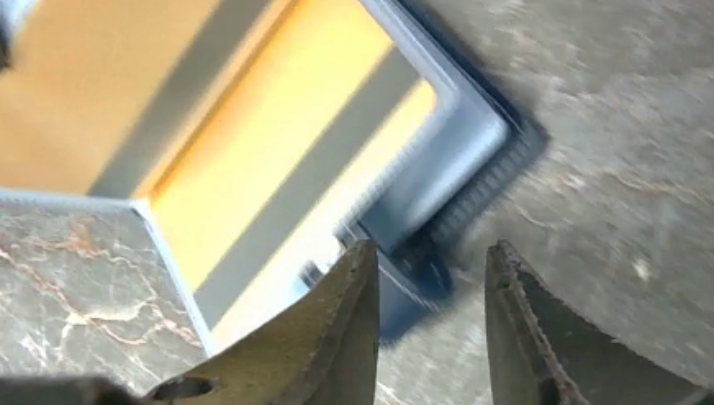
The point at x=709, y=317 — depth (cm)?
Roughly 15.2 cm
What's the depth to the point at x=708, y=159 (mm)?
Roughly 149 mm
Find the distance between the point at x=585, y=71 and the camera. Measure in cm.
Roughly 16.0 cm
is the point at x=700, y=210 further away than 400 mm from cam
No
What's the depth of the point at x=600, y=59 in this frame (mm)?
Roughly 159 mm
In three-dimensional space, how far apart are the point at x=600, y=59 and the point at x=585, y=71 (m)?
Roughly 0.004 m
